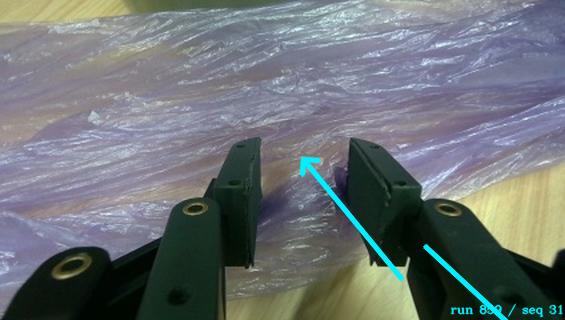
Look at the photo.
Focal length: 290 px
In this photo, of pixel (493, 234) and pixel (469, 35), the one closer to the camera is pixel (493, 234).
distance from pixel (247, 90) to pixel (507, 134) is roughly 9.8 centimeters
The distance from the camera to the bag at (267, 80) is 11.9 centimeters.
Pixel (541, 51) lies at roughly 12.3 centimeters from the camera.
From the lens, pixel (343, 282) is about 9.7 centimeters away.
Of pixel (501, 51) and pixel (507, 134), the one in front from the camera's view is pixel (507, 134).
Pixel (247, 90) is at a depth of 11.6 centimeters.
